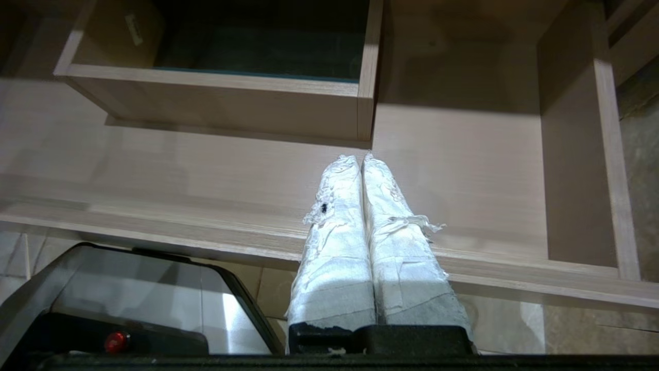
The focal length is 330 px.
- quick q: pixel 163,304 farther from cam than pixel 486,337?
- no
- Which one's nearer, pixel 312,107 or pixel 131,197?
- pixel 312,107
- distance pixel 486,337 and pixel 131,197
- around 642 mm
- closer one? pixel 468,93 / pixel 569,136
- pixel 569,136
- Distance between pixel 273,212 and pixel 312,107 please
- around 156 mm
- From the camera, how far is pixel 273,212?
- around 474 mm
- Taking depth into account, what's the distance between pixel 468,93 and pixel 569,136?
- around 156 mm
